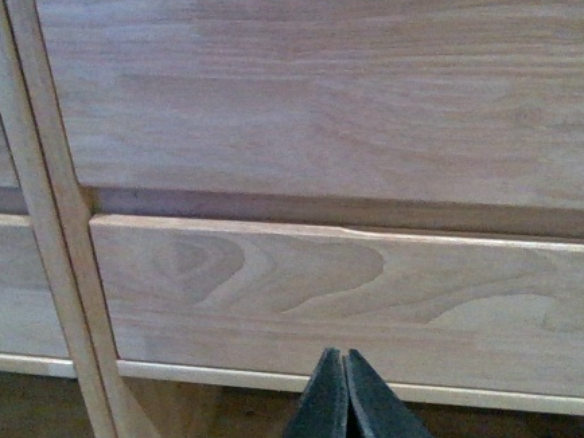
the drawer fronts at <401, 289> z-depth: 37 centimeters
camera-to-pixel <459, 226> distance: 36 centimeters
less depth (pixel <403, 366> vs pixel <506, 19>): pixel <506, 19>
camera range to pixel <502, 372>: 40 centimeters
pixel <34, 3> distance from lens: 31 centimeters
